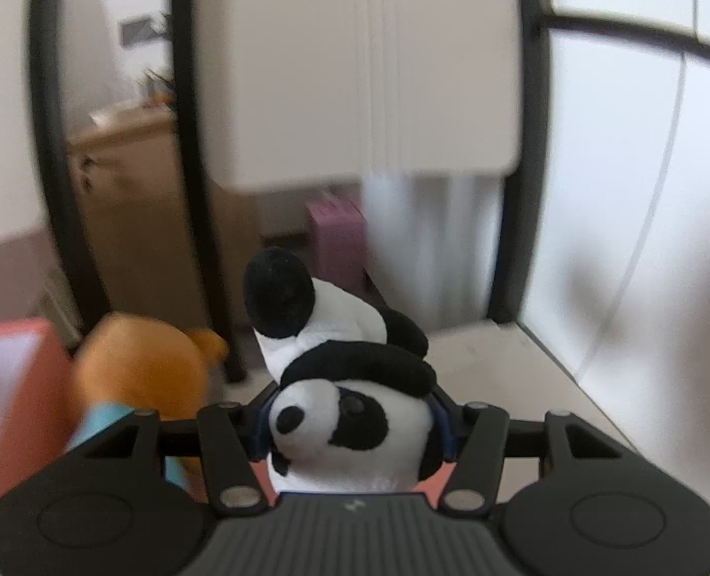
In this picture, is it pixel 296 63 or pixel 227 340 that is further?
pixel 227 340

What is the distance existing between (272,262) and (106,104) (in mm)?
1121

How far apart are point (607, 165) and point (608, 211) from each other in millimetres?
42

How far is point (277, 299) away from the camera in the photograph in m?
0.123

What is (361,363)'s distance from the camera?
111 millimetres

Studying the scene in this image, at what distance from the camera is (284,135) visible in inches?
10.81

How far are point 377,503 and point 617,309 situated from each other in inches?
13.45

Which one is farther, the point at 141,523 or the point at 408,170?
the point at 408,170

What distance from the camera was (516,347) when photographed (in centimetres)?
39.3

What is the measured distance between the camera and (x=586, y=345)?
1.100 ft

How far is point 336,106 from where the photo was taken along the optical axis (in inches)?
10.86

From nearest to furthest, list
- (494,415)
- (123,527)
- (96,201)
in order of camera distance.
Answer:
(123,527), (494,415), (96,201)

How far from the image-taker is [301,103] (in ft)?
0.877

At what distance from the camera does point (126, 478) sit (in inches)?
1.99

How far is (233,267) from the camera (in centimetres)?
84.2

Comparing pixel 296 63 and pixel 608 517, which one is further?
pixel 296 63

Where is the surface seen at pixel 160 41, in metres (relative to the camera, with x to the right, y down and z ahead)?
(-0.552, -0.713, 0.810)

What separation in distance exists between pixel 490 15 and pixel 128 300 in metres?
0.875

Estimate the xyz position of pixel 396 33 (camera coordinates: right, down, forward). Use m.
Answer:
(0.034, -0.210, 0.260)

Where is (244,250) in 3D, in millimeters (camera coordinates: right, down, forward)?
(-249, -85, 829)

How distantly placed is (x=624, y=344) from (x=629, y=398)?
0.174 ft

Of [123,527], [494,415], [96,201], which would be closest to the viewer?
[123,527]

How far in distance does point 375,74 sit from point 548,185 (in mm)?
218
